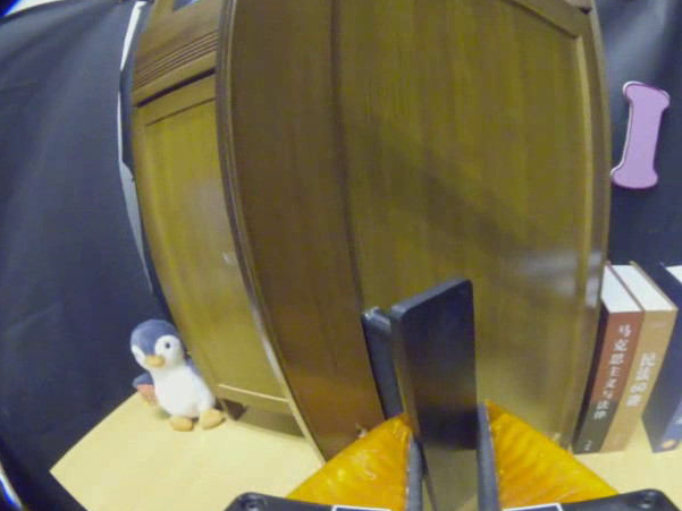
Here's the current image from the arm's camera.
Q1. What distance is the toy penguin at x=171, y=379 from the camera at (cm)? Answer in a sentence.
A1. It's roughly 59.7 centimeters from the lens.

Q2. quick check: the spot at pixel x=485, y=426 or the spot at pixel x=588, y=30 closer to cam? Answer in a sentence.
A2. The spot at pixel x=485, y=426 is closer to the camera.

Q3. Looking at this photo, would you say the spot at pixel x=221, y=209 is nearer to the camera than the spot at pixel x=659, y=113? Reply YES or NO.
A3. YES

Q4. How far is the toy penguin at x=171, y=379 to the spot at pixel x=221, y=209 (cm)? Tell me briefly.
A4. Looks like 40.9 centimeters.

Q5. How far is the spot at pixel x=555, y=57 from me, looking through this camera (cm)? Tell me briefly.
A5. Approximately 18.6 centimeters.

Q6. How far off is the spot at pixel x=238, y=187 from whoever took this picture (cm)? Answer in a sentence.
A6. Its depth is about 11.3 centimeters.

